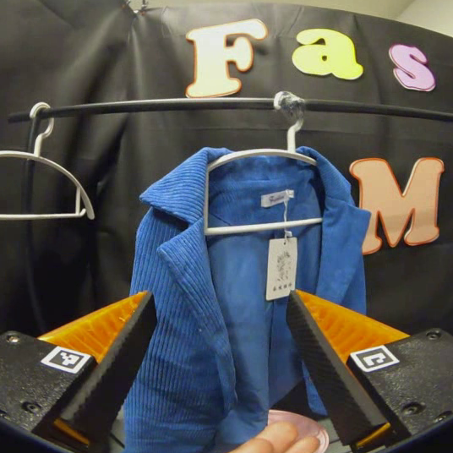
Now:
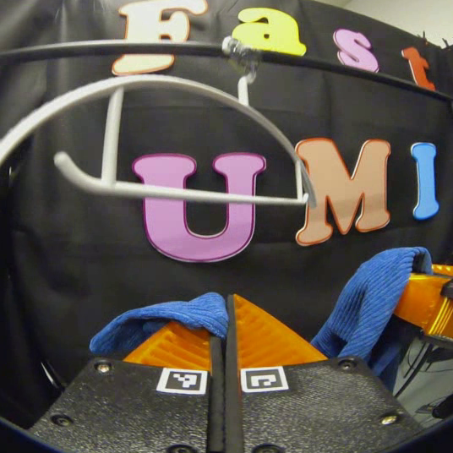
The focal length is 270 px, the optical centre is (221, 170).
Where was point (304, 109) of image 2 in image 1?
[360, 129]
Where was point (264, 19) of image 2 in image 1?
[321, 41]
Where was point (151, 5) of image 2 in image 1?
[215, 31]
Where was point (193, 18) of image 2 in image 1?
[255, 43]
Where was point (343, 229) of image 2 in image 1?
[392, 242]
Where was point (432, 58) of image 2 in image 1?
out of view
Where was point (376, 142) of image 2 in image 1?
[429, 159]
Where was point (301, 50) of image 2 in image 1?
[358, 71]
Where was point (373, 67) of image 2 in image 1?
[430, 82]
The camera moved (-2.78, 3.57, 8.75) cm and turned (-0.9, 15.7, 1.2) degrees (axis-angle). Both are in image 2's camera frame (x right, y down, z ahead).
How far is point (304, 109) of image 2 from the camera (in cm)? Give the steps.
Same point in image 1: (360, 129)
Lens distortion: too large to triangulate
Depth ≈ 68.5 cm
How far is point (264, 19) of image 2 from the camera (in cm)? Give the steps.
Same point in image 1: (321, 41)
Lens distortion: too large to triangulate
Depth ≈ 73.0 cm
